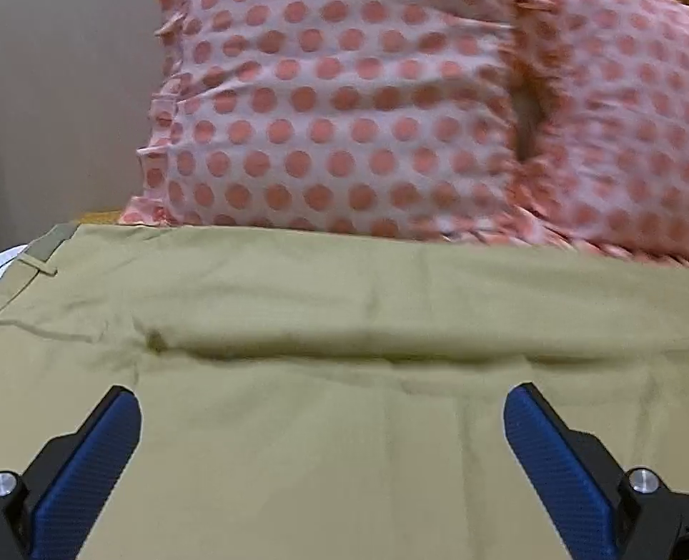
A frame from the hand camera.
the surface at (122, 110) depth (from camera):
57.0 centimetres
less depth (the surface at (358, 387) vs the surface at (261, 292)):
the surface at (358, 387)
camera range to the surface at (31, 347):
27.2 centimetres
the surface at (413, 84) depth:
43.7 centimetres
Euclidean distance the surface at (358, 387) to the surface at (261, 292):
12.6 centimetres
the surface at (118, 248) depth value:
44.1 centimetres
